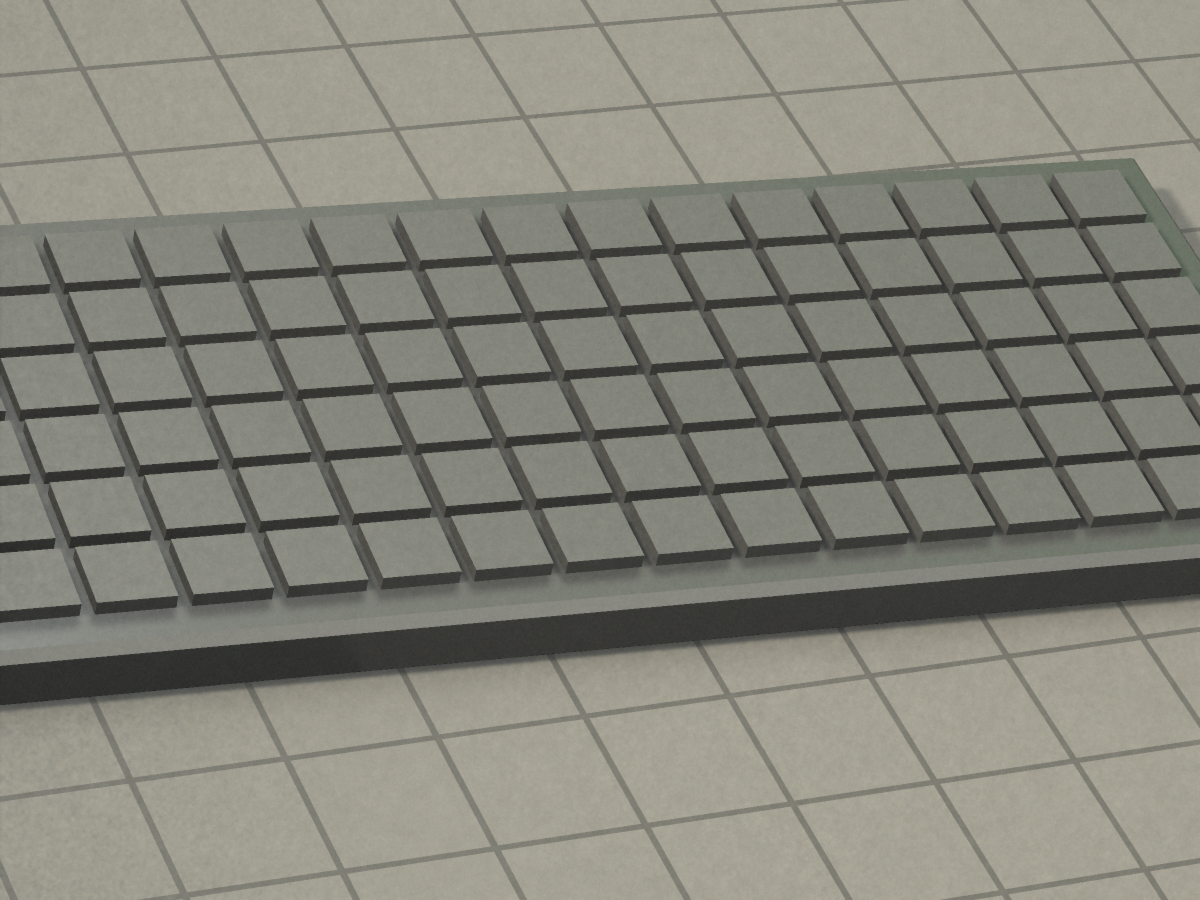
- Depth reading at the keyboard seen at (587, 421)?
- ~109.2 centimetres.
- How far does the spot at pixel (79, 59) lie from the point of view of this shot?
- ~118.2 centimetres.
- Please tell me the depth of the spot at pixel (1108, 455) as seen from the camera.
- ~111.4 centimetres.
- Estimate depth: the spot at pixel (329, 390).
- ~108.3 centimetres.
